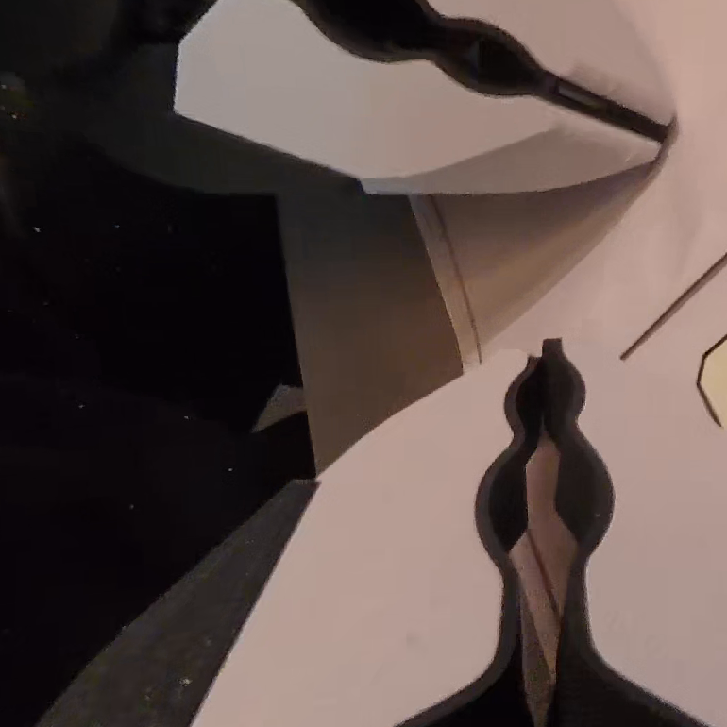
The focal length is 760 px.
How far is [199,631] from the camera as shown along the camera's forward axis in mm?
80

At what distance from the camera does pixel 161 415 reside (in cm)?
33.0

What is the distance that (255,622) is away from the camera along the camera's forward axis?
0.080m

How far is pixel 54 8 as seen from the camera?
0.543 ft

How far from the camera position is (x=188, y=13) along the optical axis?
165mm

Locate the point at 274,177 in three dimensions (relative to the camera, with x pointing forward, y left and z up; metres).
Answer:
(0.158, 0.014, 0.035)

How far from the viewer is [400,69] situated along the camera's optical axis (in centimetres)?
14.0

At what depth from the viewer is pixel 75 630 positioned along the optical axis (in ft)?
0.830

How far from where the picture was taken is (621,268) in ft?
0.455

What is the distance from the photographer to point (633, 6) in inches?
5.84
